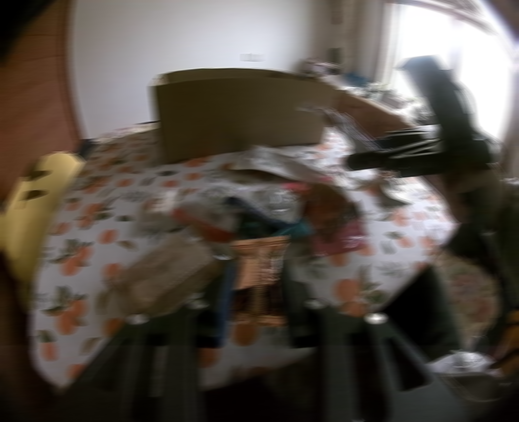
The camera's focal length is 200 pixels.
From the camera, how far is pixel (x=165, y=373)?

0.040m

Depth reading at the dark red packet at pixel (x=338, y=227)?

0.187m

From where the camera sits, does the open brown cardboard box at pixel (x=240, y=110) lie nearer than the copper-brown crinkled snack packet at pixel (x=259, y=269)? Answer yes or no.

no

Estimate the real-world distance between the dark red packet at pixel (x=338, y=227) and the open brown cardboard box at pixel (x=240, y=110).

0.209m

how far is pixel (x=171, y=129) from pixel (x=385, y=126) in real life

1.543m

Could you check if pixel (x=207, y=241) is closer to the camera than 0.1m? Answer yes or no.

no

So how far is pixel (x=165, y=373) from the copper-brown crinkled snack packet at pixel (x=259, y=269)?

0.079m

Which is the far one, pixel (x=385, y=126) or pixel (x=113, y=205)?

pixel (x=385, y=126)

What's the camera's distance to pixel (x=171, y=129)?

0.240m

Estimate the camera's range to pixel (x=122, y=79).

1.225m

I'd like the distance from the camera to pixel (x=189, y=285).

0.135m

